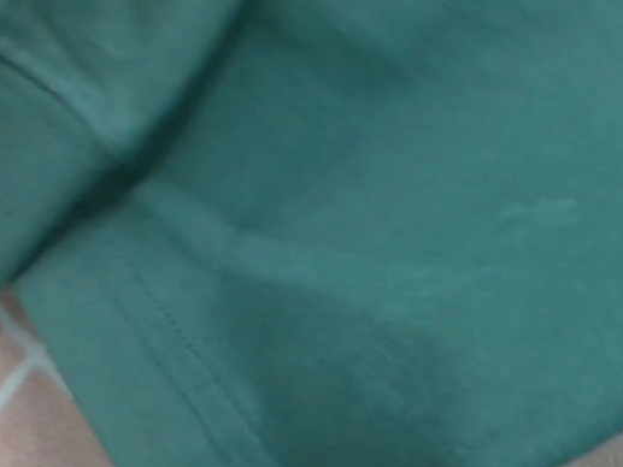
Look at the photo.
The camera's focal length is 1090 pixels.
the spot at (424,148) distance from viewpoint = 19 centimetres
the spot at (174,218) depth estimate = 21 centimetres
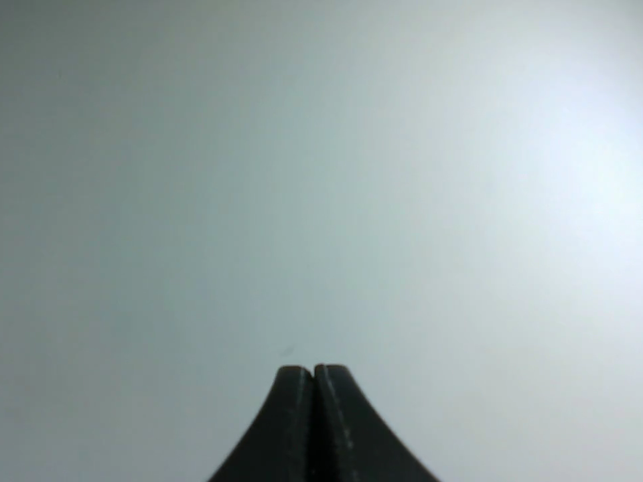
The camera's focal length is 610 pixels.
the spot at (322,153) distance from viewpoint = 58 centimetres
the spot at (86,173) depth estimate = 54 centimetres
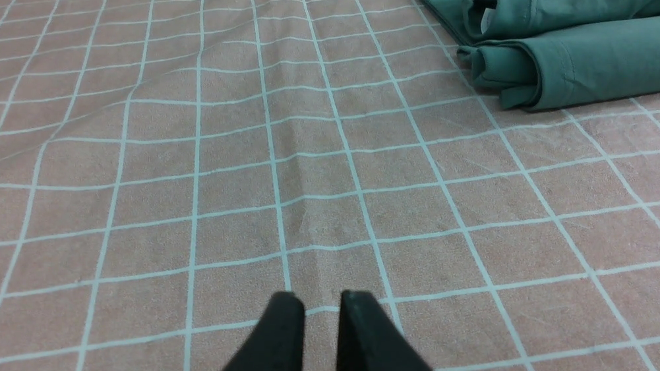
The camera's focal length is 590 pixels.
the spot at (227,354) distance from viewpoint = 26 centimetres
the spot at (424,320) depth estimate = 27 centimetres
